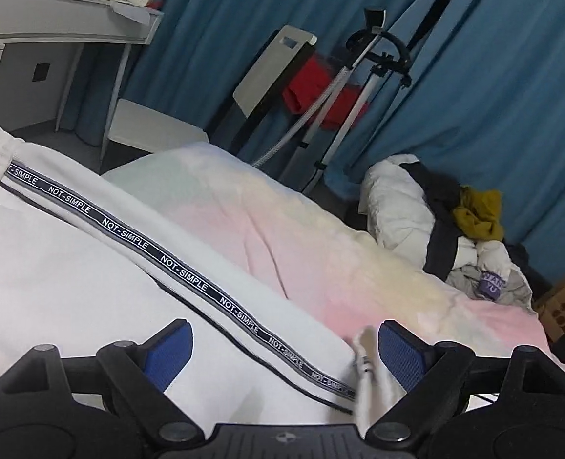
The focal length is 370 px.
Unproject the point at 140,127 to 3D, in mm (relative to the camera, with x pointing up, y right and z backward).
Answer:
(363, -501, -1193)

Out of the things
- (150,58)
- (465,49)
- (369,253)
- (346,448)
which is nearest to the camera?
(346,448)

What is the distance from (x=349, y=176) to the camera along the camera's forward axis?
5.375ft

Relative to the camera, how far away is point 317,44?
1.446m

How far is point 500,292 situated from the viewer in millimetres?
1143

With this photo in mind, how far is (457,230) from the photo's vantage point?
1.248 meters

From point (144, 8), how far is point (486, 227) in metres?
1.635

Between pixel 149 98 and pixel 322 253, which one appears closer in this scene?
pixel 322 253

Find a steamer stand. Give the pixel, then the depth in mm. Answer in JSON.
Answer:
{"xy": [371, 86], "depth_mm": 1271}

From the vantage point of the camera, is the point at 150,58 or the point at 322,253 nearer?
the point at 322,253

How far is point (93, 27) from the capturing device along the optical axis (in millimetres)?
1050

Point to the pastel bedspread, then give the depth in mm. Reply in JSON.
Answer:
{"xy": [322, 250], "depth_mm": 546}

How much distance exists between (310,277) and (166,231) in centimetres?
23.4

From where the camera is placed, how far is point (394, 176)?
1.349m

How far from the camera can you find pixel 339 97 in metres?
1.464

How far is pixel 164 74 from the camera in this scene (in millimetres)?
1628

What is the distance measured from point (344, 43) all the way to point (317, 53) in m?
0.138

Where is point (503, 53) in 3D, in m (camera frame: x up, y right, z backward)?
(0.792, 0.982, -1.280)

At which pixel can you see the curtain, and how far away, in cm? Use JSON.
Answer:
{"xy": [502, 70], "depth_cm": 131.4}

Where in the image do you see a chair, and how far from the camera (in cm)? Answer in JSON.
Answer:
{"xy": [268, 79], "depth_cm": 117.8}

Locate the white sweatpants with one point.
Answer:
(38,280)

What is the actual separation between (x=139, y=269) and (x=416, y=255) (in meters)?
1.020
